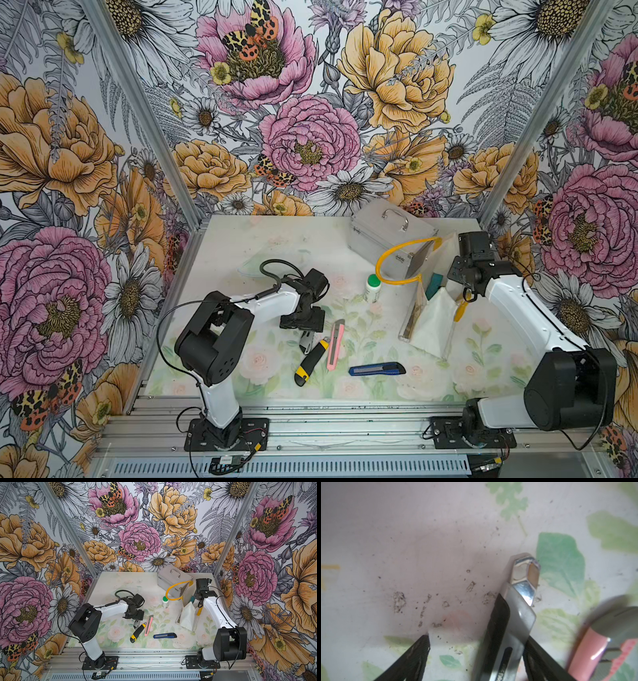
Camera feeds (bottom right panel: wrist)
viewer distance to the art knife @ (515, 628)	73 mm
viewer distance to the spot at pixel (474, 603)	84 mm
distance between the art knife @ (515, 628) and the spot at pixel (434, 606)	59 mm
the spot at pixel (487, 541) distance to camera	71 mm
the spot at pixel (557, 521) observed depth	68 mm
depth at the spot at pixel (523, 593)	73 mm
distance camera to the spot at pixel (434, 606)	85 mm
